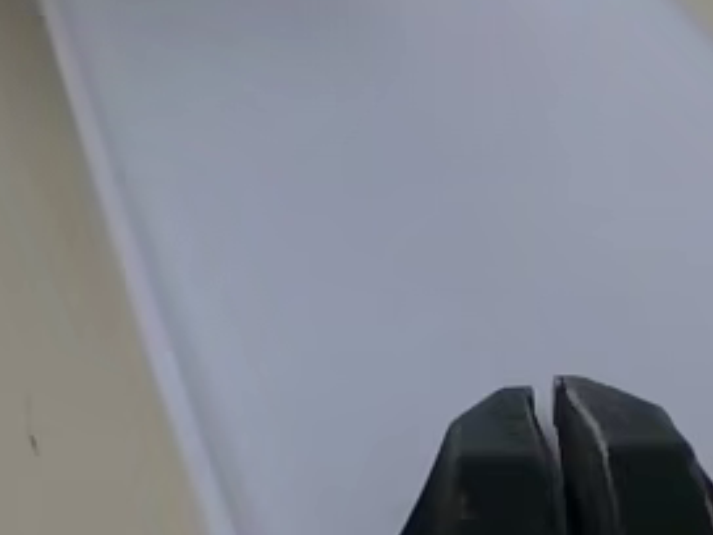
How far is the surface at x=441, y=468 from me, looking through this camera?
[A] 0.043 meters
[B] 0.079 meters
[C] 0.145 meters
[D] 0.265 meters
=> [B]
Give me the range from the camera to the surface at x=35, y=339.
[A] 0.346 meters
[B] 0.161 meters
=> [B]
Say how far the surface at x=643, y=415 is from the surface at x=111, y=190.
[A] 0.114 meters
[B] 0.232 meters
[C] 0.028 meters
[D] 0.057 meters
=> [A]
